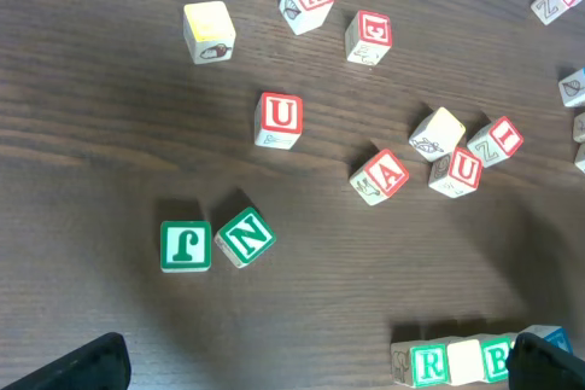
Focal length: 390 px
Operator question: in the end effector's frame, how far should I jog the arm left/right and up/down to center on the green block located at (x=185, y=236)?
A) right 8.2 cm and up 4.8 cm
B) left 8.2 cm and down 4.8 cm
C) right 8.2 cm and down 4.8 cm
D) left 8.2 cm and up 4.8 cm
B
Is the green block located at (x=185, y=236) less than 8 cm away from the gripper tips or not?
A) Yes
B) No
B
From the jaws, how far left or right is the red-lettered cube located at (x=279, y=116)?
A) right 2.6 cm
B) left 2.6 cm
B
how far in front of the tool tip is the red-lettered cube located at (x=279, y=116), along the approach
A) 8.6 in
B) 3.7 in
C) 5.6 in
A
